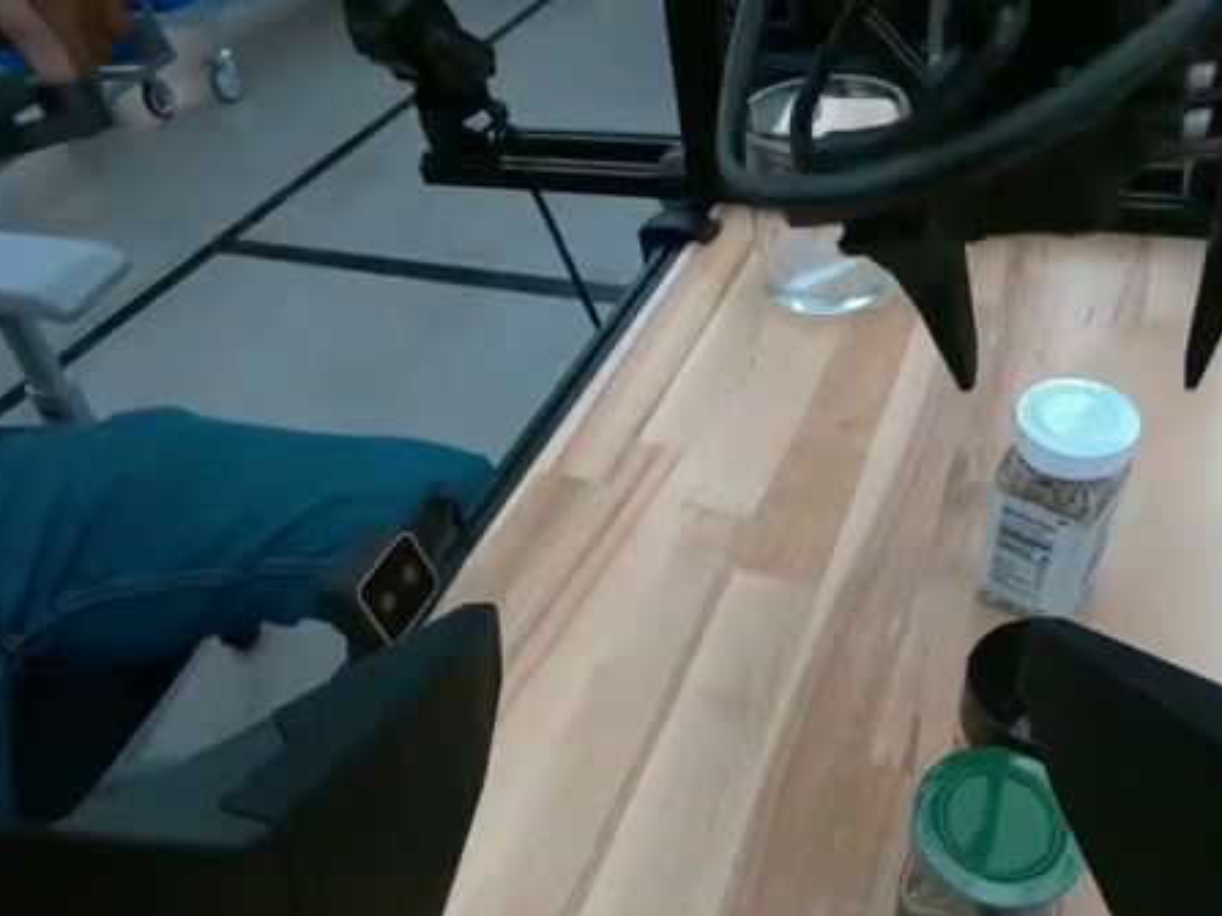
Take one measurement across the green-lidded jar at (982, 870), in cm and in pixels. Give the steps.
Real size ≈ 4.0 cm
Edge pixels: (910, 858), (1069, 886)
Apparent size = √((1069 - 910)² + (886 - 858)²) = 161 px
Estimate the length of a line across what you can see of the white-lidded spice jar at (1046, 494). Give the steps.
Real size ≈ 4.5 cm
Edge pixels: (997, 480), (1112, 513)
Apparent size = √((1112 - 997)² + (513 - 480)²) = 120 px
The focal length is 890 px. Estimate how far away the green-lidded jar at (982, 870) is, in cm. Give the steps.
Depth = focal length × real size / apparent size = 890 × 4.0 / 161 = 22.1 cm
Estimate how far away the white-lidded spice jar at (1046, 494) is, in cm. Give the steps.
Depth = focal length × real size / apparent size = 890 × 4.5 / 120 = 33.4 cm
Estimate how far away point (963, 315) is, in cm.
32.5
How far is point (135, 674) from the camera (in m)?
0.717
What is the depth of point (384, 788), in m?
0.074
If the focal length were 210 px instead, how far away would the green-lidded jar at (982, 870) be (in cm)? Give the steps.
Depth = focal length × real size / apparent size = 210 × 4.0 / 161 = 5.2 cm
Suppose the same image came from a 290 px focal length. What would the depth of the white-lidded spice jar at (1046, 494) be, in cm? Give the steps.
Depth = focal length × real size / apparent size = 290 × 4.5 / 120 = 10.9 cm
